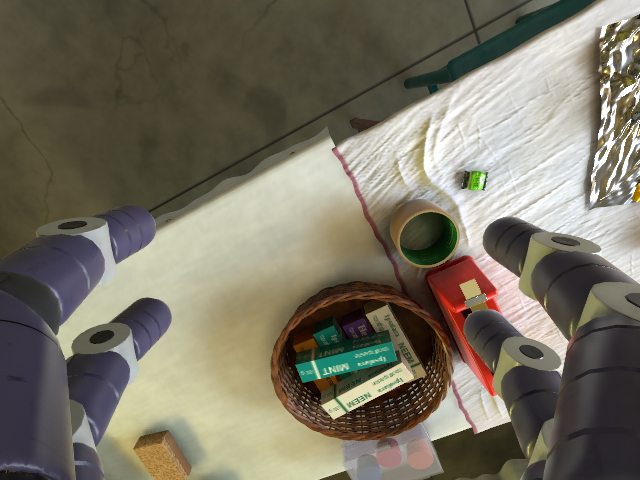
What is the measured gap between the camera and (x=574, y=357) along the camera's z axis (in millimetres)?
88

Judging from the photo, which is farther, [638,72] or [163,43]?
[163,43]

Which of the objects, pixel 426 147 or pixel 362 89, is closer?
pixel 426 147

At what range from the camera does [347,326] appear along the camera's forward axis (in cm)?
53.0

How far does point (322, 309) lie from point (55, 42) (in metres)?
1.266

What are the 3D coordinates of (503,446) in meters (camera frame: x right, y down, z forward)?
(0.893, 1.005, 1.665)

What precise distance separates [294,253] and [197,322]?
210 millimetres

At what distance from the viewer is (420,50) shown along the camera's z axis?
108.8cm

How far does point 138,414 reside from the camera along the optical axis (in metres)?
0.650

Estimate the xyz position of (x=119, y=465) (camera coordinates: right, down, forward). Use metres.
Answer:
(-0.410, 0.461, 0.699)

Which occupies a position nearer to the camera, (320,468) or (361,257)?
(361,257)

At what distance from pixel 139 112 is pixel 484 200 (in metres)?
1.158

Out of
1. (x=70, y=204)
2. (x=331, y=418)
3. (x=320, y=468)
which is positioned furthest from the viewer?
(x=70, y=204)

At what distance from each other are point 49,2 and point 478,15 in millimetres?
1332

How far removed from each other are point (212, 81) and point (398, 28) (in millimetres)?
620

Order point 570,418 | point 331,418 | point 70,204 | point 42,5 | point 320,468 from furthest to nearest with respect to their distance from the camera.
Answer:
point 70,204, point 42,5, point 320,468, point 331,418, point 570,418

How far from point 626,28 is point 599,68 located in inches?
1.95

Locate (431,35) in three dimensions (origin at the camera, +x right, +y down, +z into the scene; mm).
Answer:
(350, -642, 1073)

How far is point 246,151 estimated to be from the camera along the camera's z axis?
1.210 meters

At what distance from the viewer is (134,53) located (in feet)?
3.644

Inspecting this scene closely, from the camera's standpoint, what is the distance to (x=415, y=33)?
107.3 cm

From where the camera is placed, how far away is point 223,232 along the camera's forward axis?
1.704 feet

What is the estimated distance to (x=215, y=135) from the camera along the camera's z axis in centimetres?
119.3
